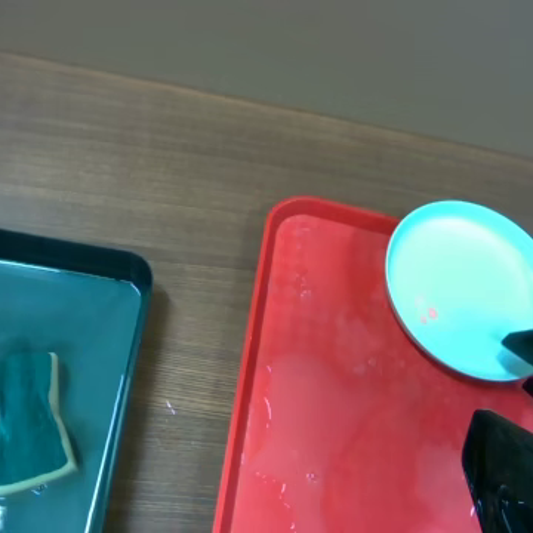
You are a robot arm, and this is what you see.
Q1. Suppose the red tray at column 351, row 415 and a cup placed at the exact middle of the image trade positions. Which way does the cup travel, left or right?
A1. Right.

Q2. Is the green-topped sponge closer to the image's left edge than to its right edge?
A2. Yes.

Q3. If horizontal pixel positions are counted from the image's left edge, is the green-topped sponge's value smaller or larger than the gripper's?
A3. Smaller.

